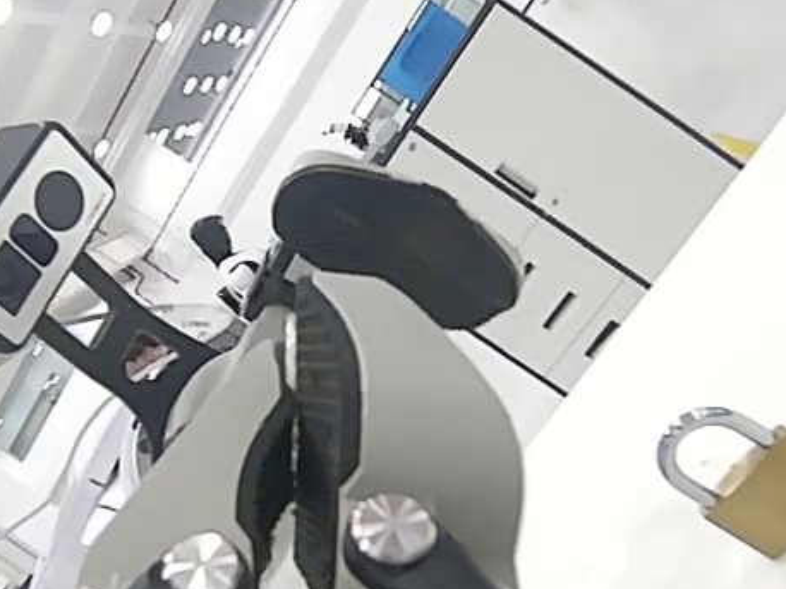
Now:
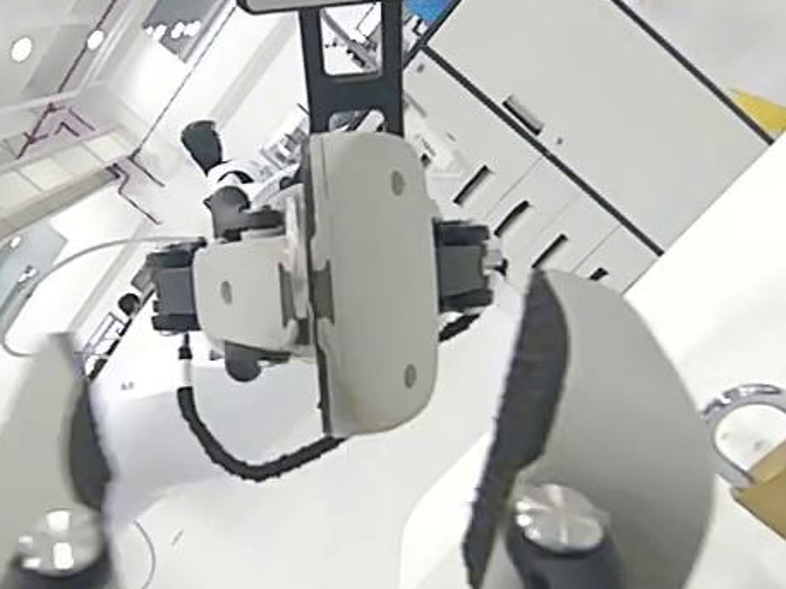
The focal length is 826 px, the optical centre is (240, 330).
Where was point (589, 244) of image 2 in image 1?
[598, 298]
